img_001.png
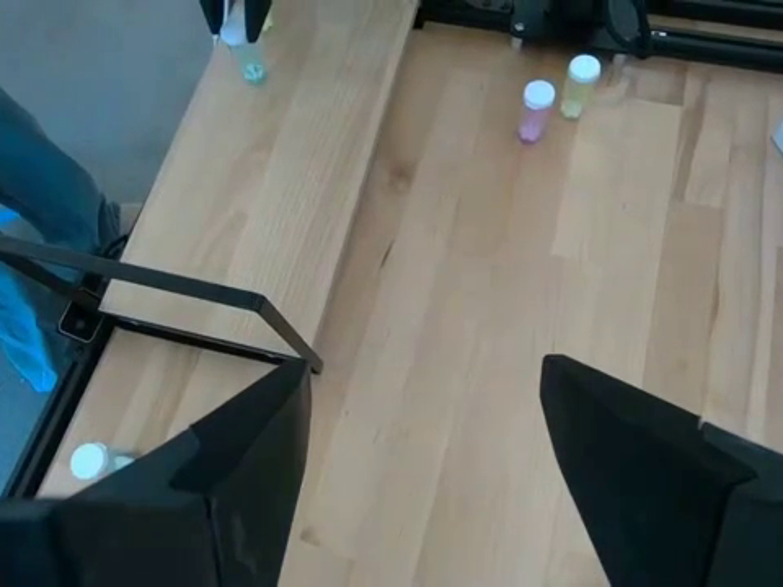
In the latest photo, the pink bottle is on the right.
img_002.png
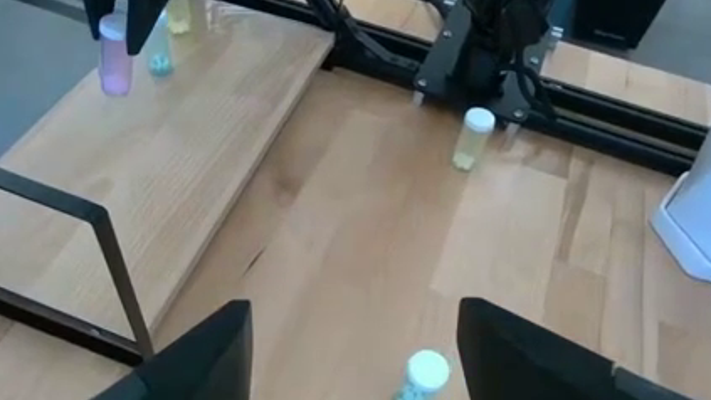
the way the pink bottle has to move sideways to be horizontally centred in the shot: right.
